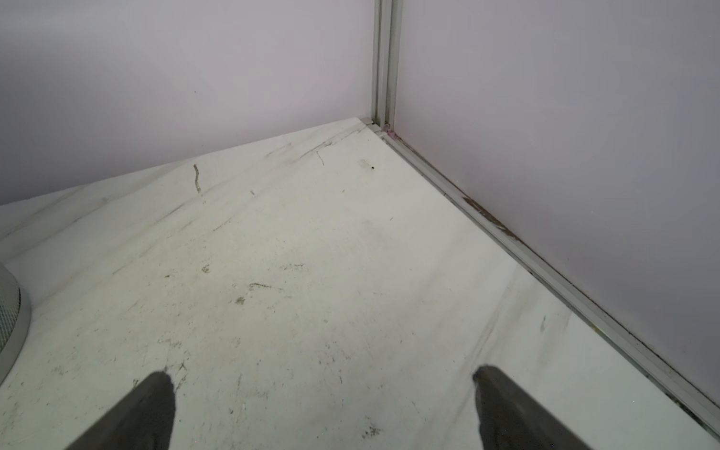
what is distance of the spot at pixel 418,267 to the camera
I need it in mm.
approx. 325 mm
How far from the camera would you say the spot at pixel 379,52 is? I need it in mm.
approx. 514 mm
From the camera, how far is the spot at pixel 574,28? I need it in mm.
approx. 292 mm
